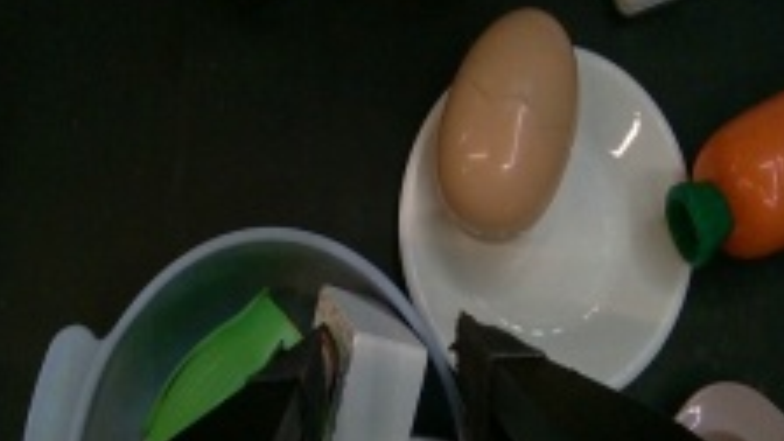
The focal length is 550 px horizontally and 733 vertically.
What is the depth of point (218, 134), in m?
0.224
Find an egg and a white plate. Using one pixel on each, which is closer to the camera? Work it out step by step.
Egg: pixel (505, 124), depth: about 16.5 cm
White plate: pixel (614, 313), depth: about 18.6 cm
Comparison: 16.5 < 18.6
Closer to the camera: egg
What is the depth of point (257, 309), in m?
0.174
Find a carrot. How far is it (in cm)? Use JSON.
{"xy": [757, 187], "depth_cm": 16.1}
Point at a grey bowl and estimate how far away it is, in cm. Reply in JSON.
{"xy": [85, 432], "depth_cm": 16.1}
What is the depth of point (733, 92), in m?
0.193
